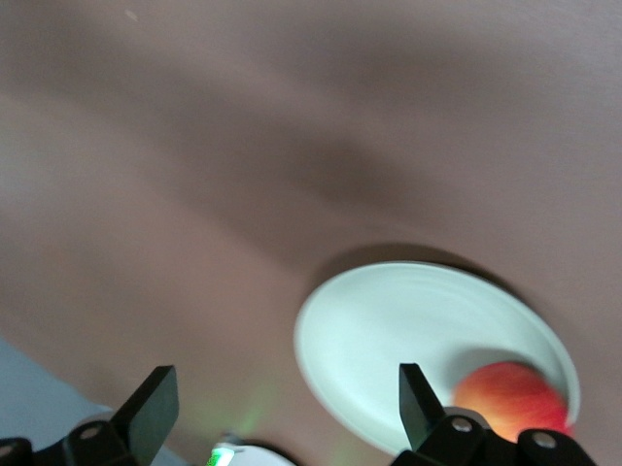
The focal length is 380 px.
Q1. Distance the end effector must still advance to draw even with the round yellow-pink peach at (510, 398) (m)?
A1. 0.081

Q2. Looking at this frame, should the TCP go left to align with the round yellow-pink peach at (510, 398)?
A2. no

